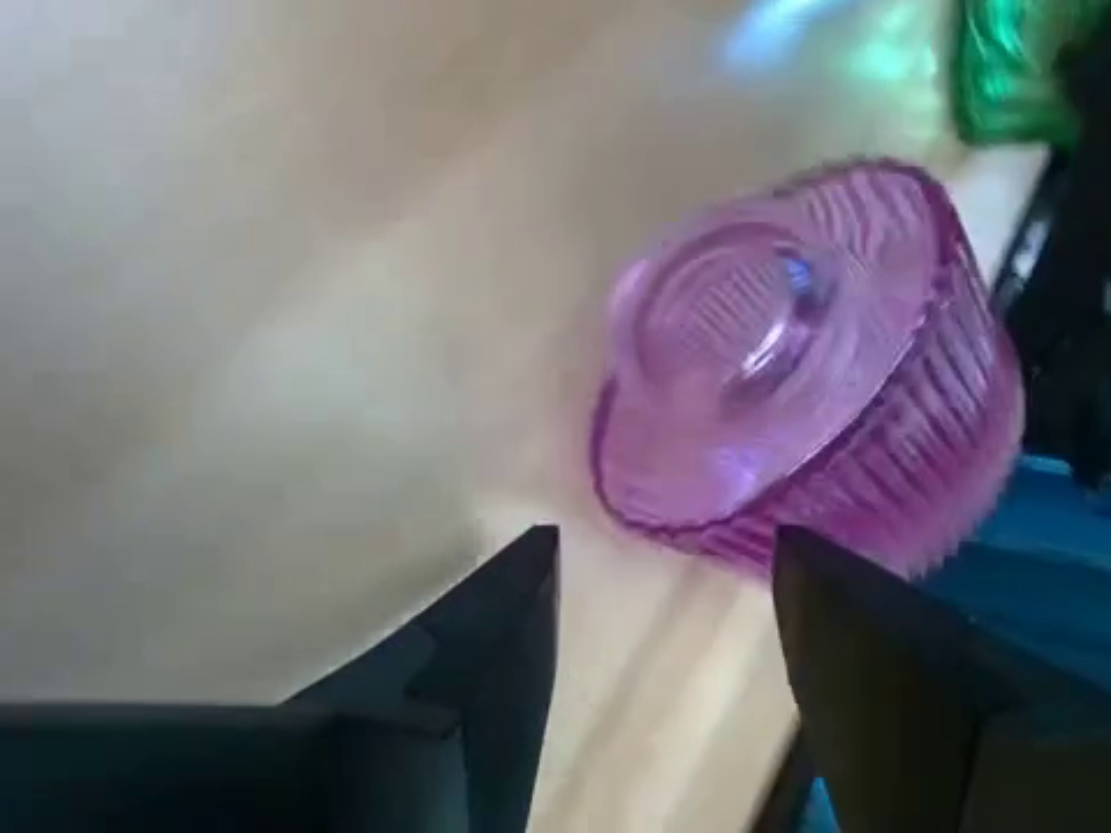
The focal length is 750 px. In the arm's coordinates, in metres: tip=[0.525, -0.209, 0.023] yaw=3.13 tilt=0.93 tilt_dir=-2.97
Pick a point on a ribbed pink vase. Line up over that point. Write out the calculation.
Ribbed pink vase: pixel (811, 403)
Where the gripper would land: (565, 528)
Gap right in the picture ~ 0.024 m
Gap up in the picture ~ 0.020 m
Picture right, in the arm's axes = (cos(yaw), sin(yaw)) = (cos(3.13), sin(3.13)) = (-1.000, 0.012)
Picture up, in the arm's axes = (-sin(yaw), cos(yaw)) = (-0.012, -1.000)
Move = gap right * picture right + gap up * picture up = 0.024 * (-1.000, 0.012) + 0.020 * (-0.012, -1.000) = (-0.024, -0.020) m
Goal = tip + move = (0.525, -0.209) + (-0.024, -0.020) = (0.501, -0.229) m
Length of the move = sqrt((-0.024)**2 + (-0.020)**2) = 0.031 m
Lined up before moving (within 0.02 m)? 0.031 >= 0.02, so no
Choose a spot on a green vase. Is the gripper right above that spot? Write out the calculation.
Green vase: pixel (1012, 107)
Where the gripper would land: (565, 528)
Gap right in the picture ~ 0.199 m
Gap up in the picture ~ 0.093 m
Picture right, in the arm's axes = (cos(yaw), sin(yaw)) = (cos(3.13), sin(3.13)) = (-1.000, 0.012)
Picture up, in the arm's axes = (-sin(yaw), cos(yaw)) = (-0.012, -1.000)
Move = gap right * picture right + gap up * picture up = 0.199 * (-1.000, 0.012) + 0.093 * (-0.012, -1.000) = (-0.200, -0.091) m
Goal = tip + move = (0.525, -0.209) + (-0.200, -0.091) = (0.325, -0.300) m
Length of the move = sqrt((-0.200)**2 + (-0.091)**2) = 0.220 m
Lined up (within 0.02 m)? 0.220 >= 0.02, so no
